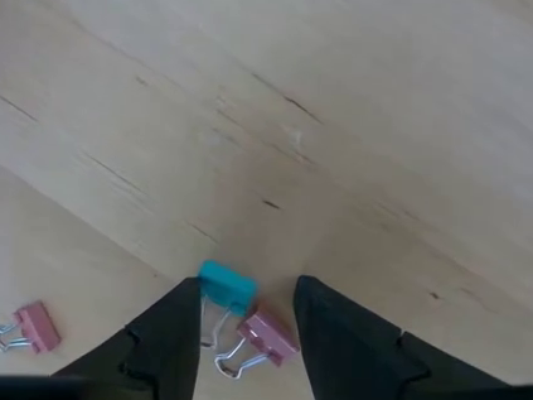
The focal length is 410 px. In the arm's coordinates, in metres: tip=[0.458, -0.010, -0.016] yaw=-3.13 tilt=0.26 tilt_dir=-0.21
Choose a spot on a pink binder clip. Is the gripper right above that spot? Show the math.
Pink binder clip: at (267, 337)
Spot straight below the gripper: (251, 296)
Gap right in the image ≈ 0.007 m
Gap up in the image ≈ -0.003 m
Image right, in the arm's axes = (cos(yaw), sin(yaw)) = (cos(-3.13), sin(-3.13)) = (-1.000, -0.012)
Image up, in the arm's axes = (-sin(yaw), cos(yaw)) = (0.012, -1.000)
Move = gap right × image right + gap up × image up = 0.007 × (-1.000, -0.012) + (-0.003) × (0.012, -1.000) = (-0.007, 0.003) m
New position = tip + move = (0.458, -0.010) + (-0.007, 0.003) = (0.451, -0.007) m
Distance to move = √((-0.007)² + 0.003²) = 0.008 m
Lined up (within 0.02 m)? 0.008 < 0.02, so yes
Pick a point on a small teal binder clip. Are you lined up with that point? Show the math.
Small teal binder clip: at (227, 287)
Spot straight below the gripper: (251, 296)
Gap right in the image ≈ -0.003 m
Gap up in the image ≈ 0.009 m
Image right, in the arm's axes = (cos(yaw), sin(yaw)) = (cos(-3.13), sin(-3.13)) = (-1.000, -0.012)
Image up, in the arm's axes = (-sin(yaw), cos(yaw)) = (0.012, -1.000)
Move = gap right × image right + gap up × image up = -0.003 × (-1.000, -0.012) + 0.009 × (0.012, -1.000) = (0.003, -0.009) m
New position = tip + move = (0.458, -0.010) + (0.003, -0.009) = (0.461, -0.019) m
Distance to move = √(0.003² + (-0.009)²) = 0.009 m
Lined up (within 0.02 m)? 0.009 < 0.02, so yes
